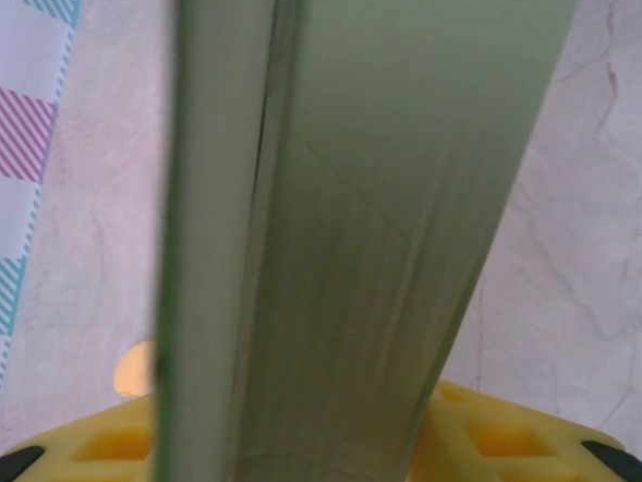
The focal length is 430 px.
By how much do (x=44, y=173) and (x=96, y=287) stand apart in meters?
0.16

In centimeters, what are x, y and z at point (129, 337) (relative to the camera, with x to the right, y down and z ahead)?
(-14.5, 7.3, 31.8)

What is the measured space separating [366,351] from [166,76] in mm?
319

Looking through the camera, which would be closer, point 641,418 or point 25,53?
point 641,418

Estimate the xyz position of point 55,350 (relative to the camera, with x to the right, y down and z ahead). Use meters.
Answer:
(-0.243, 0.100, 0.381)

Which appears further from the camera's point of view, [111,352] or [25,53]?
[25,53]

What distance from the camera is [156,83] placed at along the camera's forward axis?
0.33 meters

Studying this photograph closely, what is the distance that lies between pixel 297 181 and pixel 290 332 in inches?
0.87

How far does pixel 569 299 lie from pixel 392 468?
11.8 cm

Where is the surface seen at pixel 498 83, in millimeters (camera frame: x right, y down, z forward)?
(23, -20, 55)

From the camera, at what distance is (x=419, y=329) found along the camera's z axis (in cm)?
6.6

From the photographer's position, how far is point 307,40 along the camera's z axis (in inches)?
2.06

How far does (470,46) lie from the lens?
5.3cm

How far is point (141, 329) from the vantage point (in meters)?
0.31

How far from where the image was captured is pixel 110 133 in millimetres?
360

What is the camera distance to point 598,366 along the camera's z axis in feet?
0.51

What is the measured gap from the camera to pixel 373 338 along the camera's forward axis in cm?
6.5

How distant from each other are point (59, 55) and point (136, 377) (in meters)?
0.36

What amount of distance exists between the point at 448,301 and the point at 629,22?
16.1 cm

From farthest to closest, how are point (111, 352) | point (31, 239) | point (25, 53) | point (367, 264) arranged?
point (31, 239)
point (25, 53)
point (111, 352)
point (367, 264)

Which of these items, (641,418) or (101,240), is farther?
(101,240)

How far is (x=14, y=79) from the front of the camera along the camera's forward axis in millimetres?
421

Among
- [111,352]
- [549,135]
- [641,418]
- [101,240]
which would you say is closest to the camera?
[641,418]
